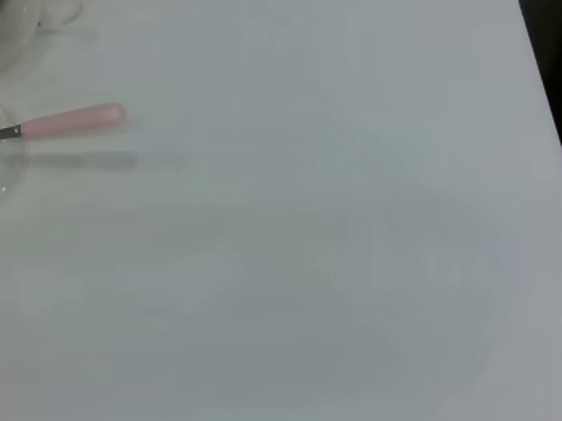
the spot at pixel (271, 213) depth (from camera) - 54.5 cm
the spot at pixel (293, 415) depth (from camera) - 48.3 cm
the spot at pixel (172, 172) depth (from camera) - 55.4 cm
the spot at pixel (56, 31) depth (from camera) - 60.0 cm
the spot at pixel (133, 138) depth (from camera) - 56.3 cm
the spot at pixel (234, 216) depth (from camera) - 54.1 cm
